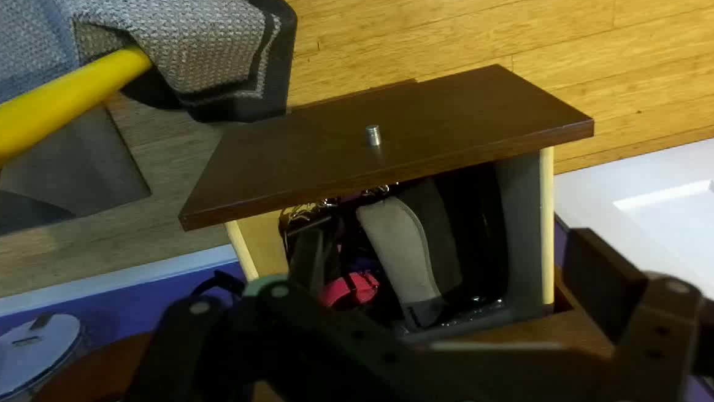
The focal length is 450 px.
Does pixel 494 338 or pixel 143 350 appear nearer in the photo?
pixel 494 338

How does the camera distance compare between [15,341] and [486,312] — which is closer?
[486,312]

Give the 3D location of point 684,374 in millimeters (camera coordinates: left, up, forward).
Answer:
(-58, -31, 80)

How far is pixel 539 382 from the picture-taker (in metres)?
0.09

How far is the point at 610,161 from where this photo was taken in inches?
51.34

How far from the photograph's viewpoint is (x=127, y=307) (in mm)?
1404

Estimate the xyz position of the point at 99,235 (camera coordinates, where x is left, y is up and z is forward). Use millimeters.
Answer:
(889, -118, 1558)

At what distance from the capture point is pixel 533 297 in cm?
52.0

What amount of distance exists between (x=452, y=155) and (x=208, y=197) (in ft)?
0.71

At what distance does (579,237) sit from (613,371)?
7.9cm

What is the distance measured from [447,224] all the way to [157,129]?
1.11 metres

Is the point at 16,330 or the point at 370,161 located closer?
the point at 370,161

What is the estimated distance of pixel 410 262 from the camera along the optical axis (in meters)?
0.54

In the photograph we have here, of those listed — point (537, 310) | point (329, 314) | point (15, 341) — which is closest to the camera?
point (329, 314)

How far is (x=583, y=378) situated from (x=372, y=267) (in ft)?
1.67

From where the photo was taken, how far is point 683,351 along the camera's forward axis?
86 millimetres

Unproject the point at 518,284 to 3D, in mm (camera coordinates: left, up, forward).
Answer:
(-197, -102, 549)

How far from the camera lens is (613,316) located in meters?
0.13

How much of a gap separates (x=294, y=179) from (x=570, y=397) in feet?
1.09

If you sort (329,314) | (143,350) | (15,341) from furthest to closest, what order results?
(15,341), (143,350), (329,314)

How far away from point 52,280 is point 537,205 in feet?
5.81

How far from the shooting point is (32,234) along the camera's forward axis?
1558 mm

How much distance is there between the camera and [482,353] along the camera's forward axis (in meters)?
0.10
